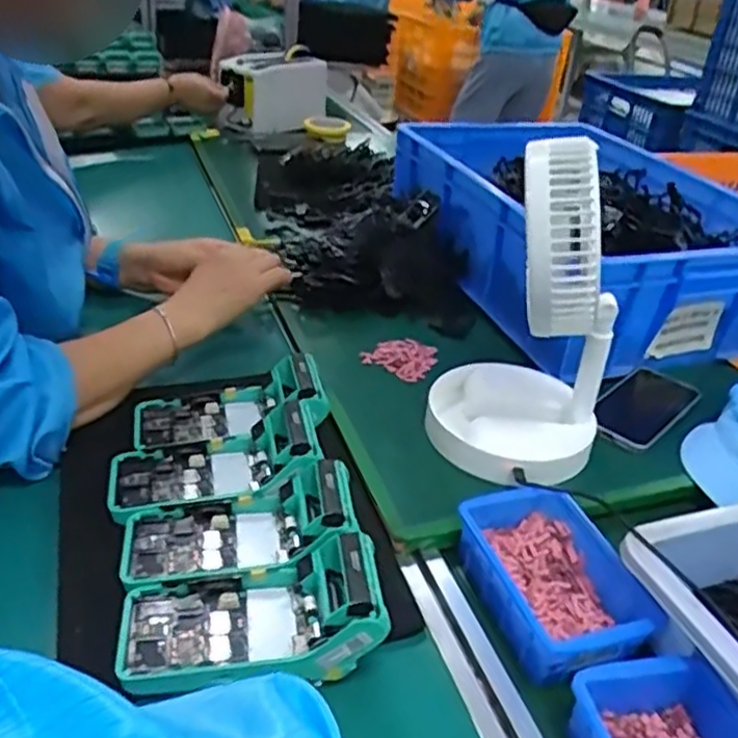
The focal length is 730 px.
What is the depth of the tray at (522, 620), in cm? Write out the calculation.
Endpoints: (478, 496), (607, 662)
Physical size ≈ 16.1 cm
Size in the image = √((607 − 478)² + (662 − 496)²) = 210 px
Depth = focal length × physical size ÷ size in the image = 730 × 16.1 ÷ 210 = 56.0 cm
